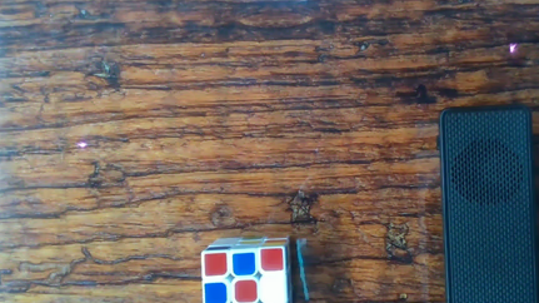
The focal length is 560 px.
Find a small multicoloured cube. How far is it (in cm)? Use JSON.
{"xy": [245, 262], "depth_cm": 37.2}
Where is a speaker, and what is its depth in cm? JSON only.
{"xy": [484, 133], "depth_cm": 37.1}
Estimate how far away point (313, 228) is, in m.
0.43
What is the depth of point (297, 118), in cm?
42.9
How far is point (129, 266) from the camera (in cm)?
42.6
